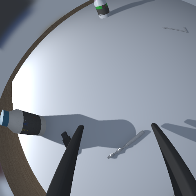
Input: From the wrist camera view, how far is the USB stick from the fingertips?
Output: Something like 109 mm.
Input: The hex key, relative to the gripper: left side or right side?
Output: The hex key? right.
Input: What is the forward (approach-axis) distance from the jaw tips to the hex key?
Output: Roughly 154 mm ahead of the tips.
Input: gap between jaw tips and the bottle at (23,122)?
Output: The gap is 174 mm.
